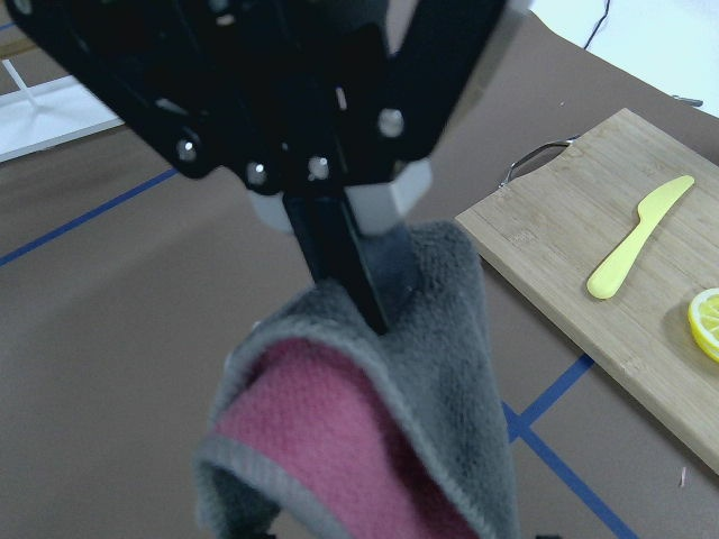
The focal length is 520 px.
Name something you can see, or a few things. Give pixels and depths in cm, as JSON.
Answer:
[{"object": "cloth", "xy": [371, 449], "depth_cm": 13.2}]

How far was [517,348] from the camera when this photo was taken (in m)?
0.41

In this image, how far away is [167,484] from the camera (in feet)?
1.19

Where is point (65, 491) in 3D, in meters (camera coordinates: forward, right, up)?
(0.364, -0.208, -0.157)

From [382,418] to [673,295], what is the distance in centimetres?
37.1

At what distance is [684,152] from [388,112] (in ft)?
1.67

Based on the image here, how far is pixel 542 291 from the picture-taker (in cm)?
42.1

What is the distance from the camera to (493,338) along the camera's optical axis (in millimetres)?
417

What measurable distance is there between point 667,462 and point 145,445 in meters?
0.37

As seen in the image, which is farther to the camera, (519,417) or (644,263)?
(644,263)

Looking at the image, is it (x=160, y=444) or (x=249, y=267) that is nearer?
(x=160, y=444)

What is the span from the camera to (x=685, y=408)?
0.36m

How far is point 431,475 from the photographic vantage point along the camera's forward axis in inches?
5.53

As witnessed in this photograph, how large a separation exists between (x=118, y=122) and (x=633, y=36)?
2.495 ft

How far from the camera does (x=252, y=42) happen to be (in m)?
0.10

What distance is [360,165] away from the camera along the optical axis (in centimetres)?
11.6

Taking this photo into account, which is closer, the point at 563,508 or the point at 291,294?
the point at 563,508

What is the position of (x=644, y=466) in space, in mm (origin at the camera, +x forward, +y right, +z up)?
(359, 196, -138)
